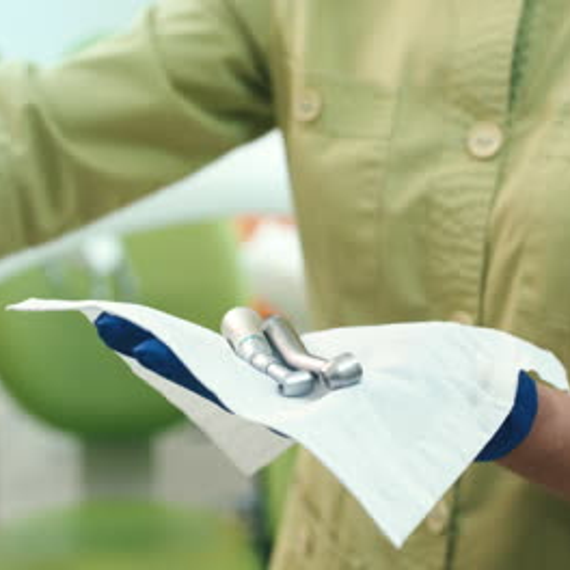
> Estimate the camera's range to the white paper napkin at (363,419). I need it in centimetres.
Approx. 60.1 cm.
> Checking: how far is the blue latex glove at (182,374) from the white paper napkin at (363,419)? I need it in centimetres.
Approx. 7.8 cm.
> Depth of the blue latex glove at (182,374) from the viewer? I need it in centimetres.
Approx. 60.4 cm.
